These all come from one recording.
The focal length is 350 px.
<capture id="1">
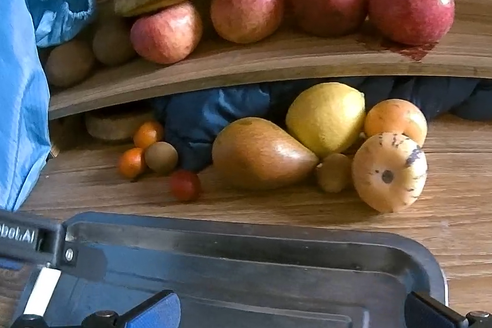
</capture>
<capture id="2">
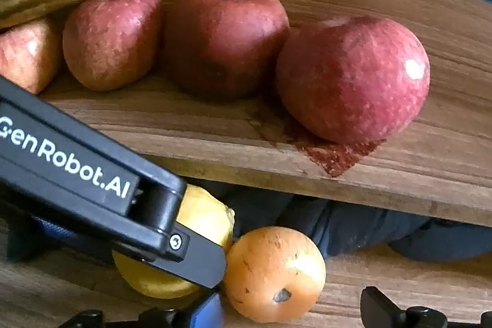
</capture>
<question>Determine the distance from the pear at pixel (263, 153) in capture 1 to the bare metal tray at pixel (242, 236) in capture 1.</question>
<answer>2.2 inches</answer>
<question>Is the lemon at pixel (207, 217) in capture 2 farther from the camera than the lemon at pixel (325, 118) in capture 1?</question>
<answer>no</answer>
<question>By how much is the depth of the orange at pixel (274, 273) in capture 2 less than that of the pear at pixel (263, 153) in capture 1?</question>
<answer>3.1 inches</answer>
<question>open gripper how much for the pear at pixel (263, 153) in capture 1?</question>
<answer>2.4 inches</answer>
